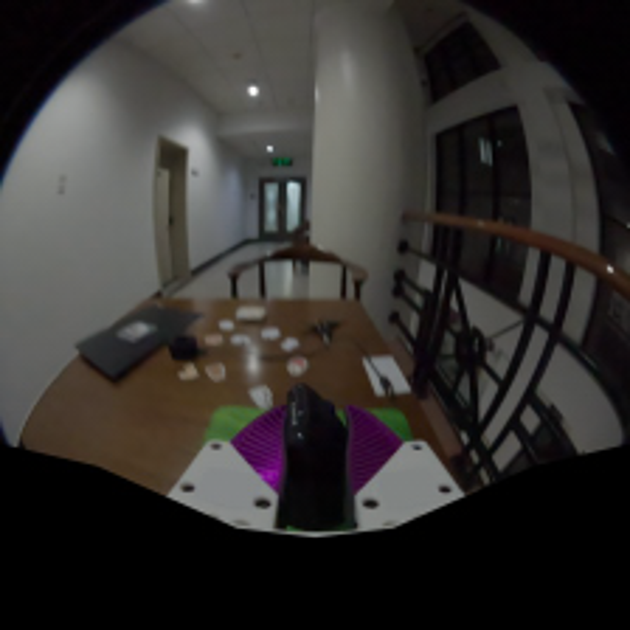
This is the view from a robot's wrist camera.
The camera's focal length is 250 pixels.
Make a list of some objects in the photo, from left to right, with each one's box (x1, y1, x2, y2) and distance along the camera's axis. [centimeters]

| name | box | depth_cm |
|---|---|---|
| black laptop | [76, 307, 200, 380] | 38.0 |
| small white piece | [177, 363, 200, 380] | 37.1 |
| small white piece | [205, 363, 225, 382] | 38.1 |
| wooden chair | [228, 242, 368, 301] | 129.5 |
| small white piece | [248, 385, 273, 411] | 33.7 |
| small white piece | [262, 326, 281, 340] | 52.0 |
| small white piece | [287, 357, 309, 377] | 41.3 |
| black cable | [338, 338, 397, 399] | 37.0 |
| white paper sheet | [363, 354, 411, 397] | 42.5 |

